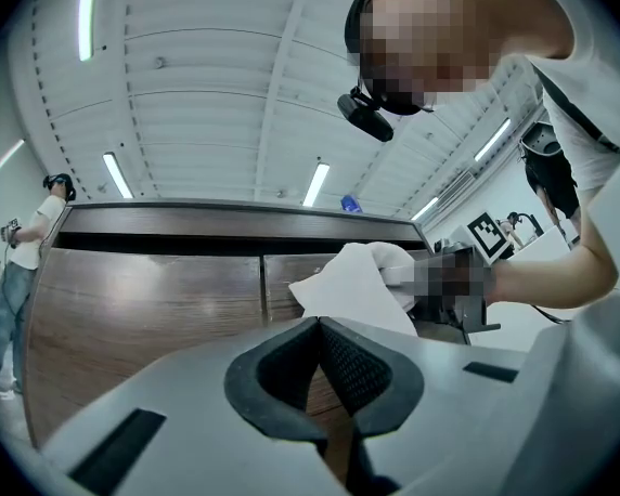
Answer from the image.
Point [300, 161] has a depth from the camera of 100.2 inches.
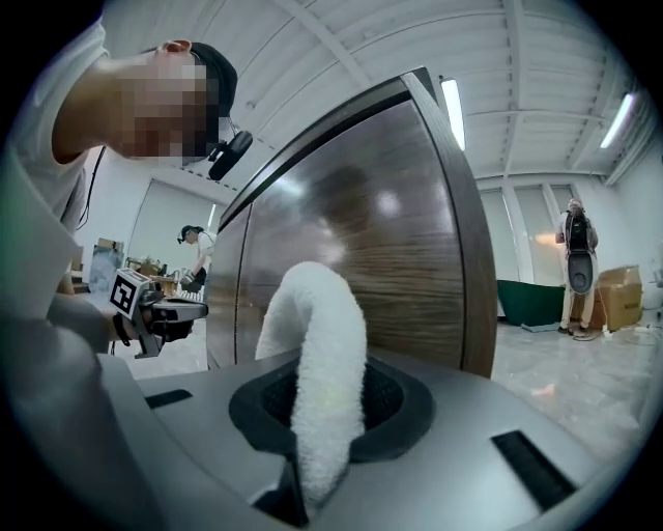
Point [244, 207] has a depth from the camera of 16.0 inches.
